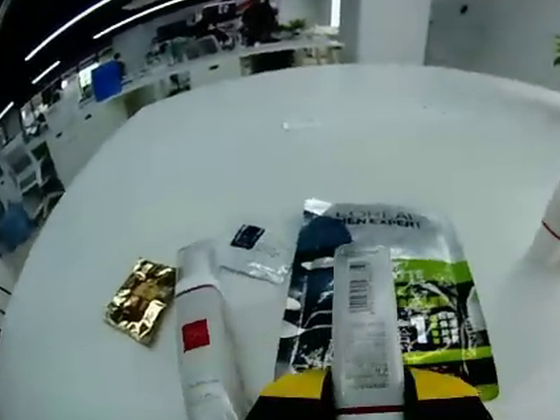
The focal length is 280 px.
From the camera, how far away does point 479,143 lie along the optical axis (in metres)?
0.301

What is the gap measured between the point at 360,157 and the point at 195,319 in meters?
0.235

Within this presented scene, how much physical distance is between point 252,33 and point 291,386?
13.226 ft

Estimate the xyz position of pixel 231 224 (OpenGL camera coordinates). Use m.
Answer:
(-0.041, -0.011, -0.234)

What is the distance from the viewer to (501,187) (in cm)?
22.0

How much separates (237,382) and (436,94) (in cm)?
62.0

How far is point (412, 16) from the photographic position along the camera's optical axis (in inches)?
77.09

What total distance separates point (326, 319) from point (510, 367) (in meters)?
0.111

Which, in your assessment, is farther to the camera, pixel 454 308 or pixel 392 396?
pixel 454 308

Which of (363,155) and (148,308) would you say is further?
(363,155)

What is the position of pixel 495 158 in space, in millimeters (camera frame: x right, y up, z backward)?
(256, 75, -266)

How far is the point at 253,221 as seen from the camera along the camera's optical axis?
231mm

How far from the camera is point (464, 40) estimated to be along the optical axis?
2056 millimetres

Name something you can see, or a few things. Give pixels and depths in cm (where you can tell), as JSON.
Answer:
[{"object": "small clear sachet", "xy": [253, 251]}, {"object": "gold sachet", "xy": [142, 302], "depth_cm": 18.4}, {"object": "white table", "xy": [440, 125], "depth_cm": 35.3}, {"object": "red square", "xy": [195, 334], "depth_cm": 12.5}, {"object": "barcode", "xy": [359, 286], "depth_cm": 11.5}]

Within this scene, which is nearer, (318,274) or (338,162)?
(318,274)

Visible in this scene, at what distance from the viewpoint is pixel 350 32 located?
2.241 m

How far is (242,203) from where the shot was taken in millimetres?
255

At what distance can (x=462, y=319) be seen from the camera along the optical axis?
124 millimetres
